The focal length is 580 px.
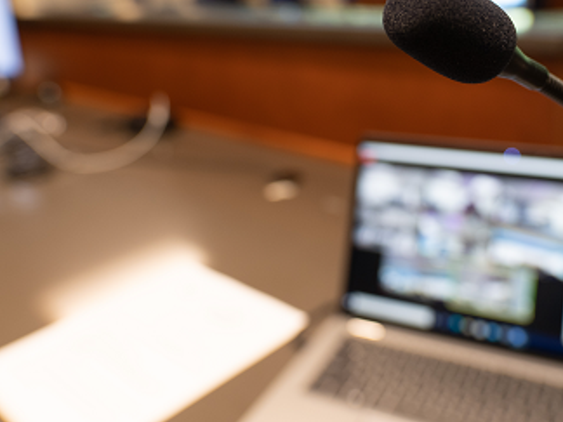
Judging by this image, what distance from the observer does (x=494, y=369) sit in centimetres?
65

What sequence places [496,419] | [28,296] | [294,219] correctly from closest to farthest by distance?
[496,419], [28,296], [294,219]

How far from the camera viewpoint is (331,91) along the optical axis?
1.38m

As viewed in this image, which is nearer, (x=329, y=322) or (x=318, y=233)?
(x=329, y=322)

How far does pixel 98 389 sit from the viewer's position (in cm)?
71

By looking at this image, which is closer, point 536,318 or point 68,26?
point 536,318

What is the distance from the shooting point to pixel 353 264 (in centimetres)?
78

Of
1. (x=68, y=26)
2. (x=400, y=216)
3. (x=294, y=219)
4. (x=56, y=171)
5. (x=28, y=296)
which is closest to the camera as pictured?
(x=400, y=216)

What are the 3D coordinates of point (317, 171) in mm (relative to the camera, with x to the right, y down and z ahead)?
(87, -95, 1370)

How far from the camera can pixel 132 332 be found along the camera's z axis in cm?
81

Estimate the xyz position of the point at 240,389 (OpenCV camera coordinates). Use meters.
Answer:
(-0.05, 0.21, 0.68)

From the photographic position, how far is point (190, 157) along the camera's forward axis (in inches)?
60.3

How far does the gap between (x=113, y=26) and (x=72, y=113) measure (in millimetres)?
338

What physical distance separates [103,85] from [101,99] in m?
0.06

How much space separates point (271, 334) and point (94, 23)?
163 cm

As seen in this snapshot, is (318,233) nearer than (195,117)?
Yes

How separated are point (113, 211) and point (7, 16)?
119 cm

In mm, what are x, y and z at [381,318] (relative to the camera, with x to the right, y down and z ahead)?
(131, 140, 748)

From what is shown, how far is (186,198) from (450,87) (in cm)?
60

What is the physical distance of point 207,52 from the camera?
168 centimetres

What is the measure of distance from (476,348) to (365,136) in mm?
306

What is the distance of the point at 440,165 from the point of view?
720mm

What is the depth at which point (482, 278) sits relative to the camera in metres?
0.69
